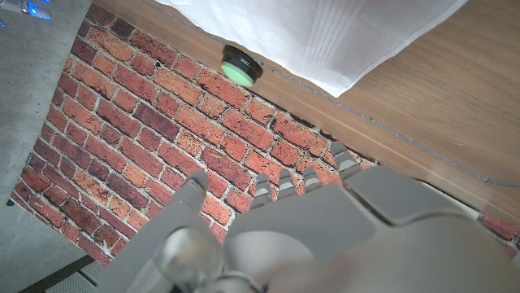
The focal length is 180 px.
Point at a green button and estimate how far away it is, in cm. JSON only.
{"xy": [236, 73], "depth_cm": 34.5}
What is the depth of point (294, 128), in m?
0.580
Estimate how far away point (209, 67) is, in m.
0.615
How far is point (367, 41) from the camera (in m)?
0.148
